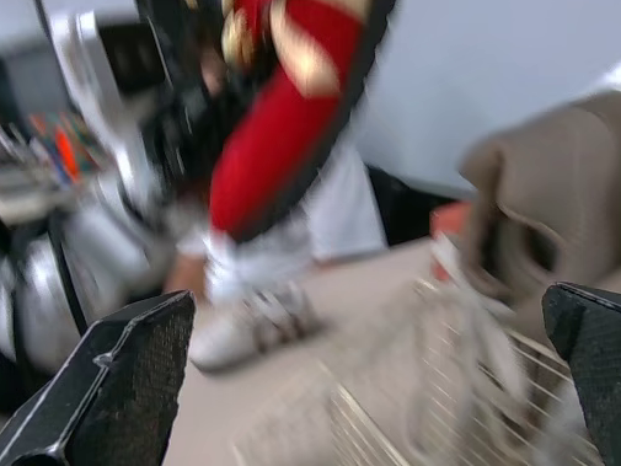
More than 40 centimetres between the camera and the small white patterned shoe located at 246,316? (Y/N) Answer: Y.
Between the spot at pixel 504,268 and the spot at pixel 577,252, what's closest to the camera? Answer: The spot at pixel 577,252.
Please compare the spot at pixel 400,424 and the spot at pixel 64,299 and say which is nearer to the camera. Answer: The spot at pixel 64,299.
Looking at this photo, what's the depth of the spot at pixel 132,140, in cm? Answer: 23.3 centimetres.
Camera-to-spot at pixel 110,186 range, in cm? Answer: 25.6 centimetres.
